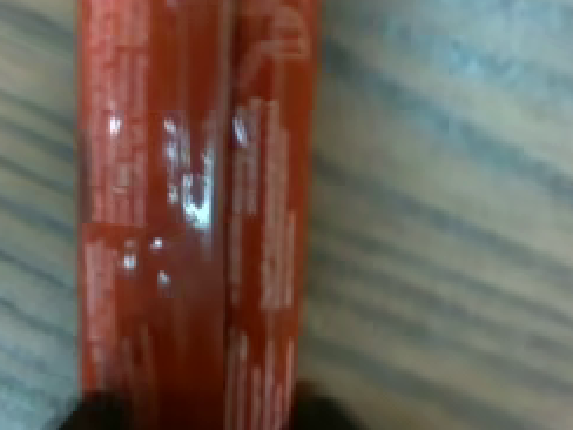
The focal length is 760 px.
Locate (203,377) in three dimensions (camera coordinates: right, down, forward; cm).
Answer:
(-1.0, 1.9, 9.1)

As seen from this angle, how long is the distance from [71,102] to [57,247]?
1.9 cm

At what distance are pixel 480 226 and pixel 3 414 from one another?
0.067m

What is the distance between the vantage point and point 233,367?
9.2 cm

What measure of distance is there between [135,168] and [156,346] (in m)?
0.021

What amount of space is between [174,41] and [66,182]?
25mm

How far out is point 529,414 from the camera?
10.3cm

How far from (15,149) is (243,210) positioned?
3.2 cm

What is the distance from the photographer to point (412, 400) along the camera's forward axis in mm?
102

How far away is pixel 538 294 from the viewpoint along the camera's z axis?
10.0 cm

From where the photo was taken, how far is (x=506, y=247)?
0.099 m

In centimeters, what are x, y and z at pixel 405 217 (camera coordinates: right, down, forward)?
(1.5, 0.0, 9.8)

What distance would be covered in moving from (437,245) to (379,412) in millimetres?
23

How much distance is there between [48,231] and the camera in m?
0.098

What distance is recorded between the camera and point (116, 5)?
8.4 cm

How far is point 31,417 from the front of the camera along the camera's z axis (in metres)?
0.102

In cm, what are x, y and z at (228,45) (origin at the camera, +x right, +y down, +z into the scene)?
(-0.7, -1.9, 8.6)

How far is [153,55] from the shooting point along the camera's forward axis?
8.4 centimetres
